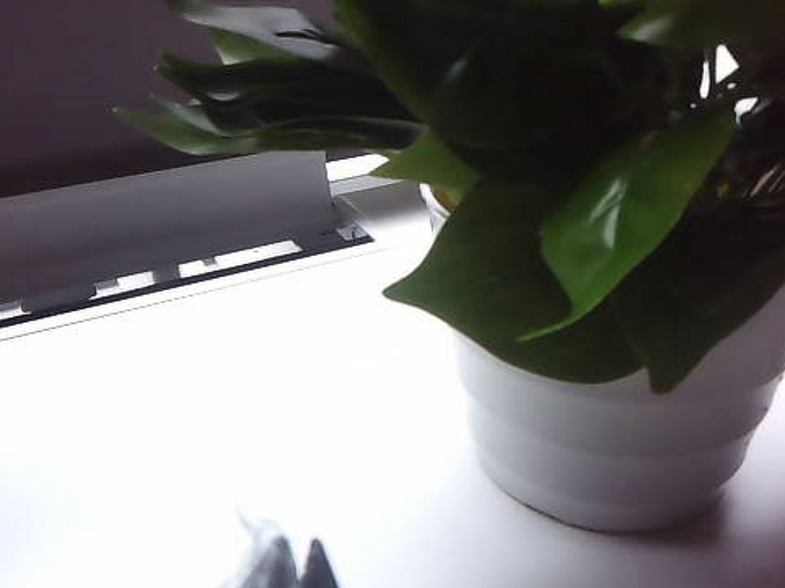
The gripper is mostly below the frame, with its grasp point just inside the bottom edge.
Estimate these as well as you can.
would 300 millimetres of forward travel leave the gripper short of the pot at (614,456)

no

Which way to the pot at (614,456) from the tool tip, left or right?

right

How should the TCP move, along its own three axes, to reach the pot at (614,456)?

right by 102 millimetres; down by 119 millimetres; forward by 149 millimetres

